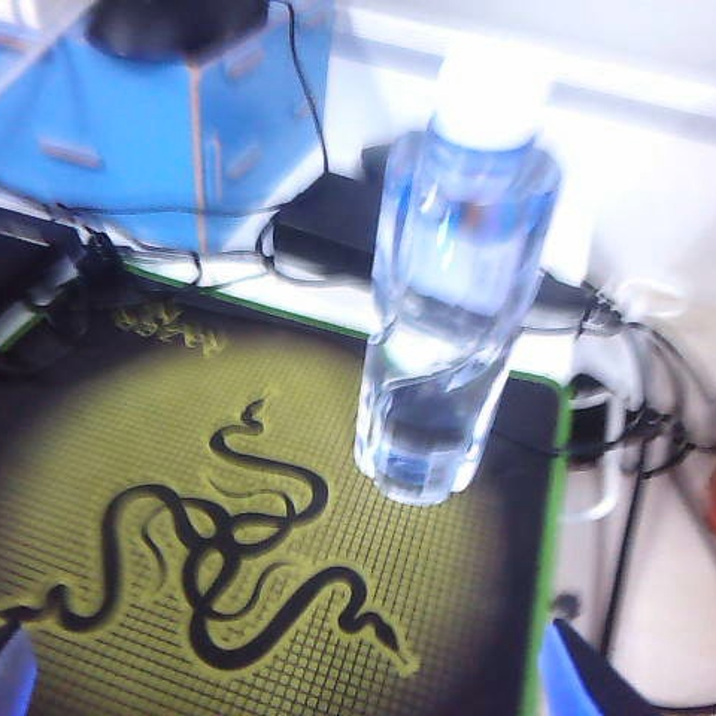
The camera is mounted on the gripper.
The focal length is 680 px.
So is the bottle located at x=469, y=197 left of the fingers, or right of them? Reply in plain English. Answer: The lateral correction needed for the bottle located at x=469, y=197 is to the right.
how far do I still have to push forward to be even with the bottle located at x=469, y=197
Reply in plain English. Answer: The approach-axis offset between the TCP and the bottle located at x=469, y=197 is 14.0 cm.
